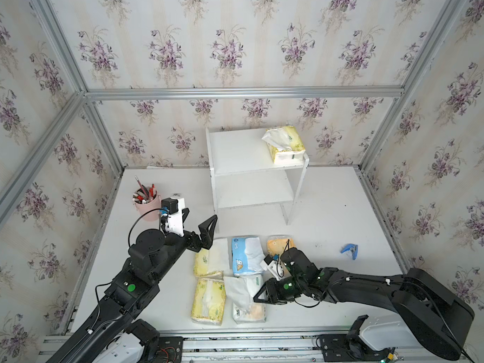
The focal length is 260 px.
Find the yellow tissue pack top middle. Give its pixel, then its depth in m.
(209, 301), 0.790 m
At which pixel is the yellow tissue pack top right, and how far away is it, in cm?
(285, 145), 76.9 cm
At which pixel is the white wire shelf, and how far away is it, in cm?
(244, 174), 76.2 cm
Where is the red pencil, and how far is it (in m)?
(145, 190), 0.996 m
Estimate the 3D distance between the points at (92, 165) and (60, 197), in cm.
21.7
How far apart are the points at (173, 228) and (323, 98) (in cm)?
79.7
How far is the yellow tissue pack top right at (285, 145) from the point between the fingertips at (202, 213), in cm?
32.0
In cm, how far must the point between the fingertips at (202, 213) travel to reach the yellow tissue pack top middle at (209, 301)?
29.4
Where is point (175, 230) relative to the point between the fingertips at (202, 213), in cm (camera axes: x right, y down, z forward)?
-5.6, 3.2, -8.4
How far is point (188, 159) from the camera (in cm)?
122.3
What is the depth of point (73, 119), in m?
0.861
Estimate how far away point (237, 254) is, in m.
0.891
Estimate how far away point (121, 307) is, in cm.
48.5
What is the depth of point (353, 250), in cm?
94.3
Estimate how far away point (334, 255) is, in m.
0.941
